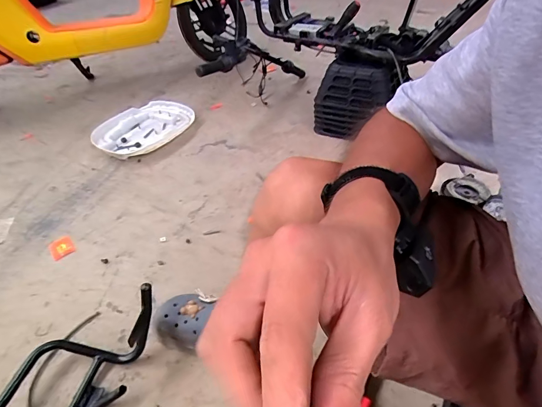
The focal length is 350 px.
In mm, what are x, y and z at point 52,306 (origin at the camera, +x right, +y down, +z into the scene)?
(-485, 229, 782)

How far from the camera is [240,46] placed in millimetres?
1286

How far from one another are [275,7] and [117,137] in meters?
0.71

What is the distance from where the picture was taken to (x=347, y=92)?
3.588ft

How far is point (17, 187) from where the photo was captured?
3.670ft

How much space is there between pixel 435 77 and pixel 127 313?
731 millimetres

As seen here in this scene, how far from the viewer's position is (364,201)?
0.23 metres

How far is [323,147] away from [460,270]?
2.897 ft

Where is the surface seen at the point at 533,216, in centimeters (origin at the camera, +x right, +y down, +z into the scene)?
(18.5, 0.9, 24.9)

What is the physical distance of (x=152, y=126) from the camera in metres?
1.33

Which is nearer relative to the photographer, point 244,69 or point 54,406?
point 54,406

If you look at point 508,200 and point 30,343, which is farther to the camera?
point 30,343

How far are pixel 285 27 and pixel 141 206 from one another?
0.72 m

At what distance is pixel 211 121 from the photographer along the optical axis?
1324 mm

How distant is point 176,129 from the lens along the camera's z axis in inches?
51.22

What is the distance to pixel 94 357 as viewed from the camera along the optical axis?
66.6 centimetres

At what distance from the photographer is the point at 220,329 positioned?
5.43 inches

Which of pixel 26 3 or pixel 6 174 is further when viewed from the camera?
pixel 26 3

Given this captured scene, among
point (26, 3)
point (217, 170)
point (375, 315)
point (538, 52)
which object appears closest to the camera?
point (375, 315)

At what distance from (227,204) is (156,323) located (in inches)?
15.76

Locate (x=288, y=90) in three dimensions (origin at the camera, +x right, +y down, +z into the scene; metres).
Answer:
(0.074, -0.480, 1.496)

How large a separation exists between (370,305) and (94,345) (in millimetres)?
718

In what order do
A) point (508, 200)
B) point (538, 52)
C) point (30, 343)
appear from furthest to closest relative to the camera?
point (30, 343) > point (508, 200) > point (538, 52)
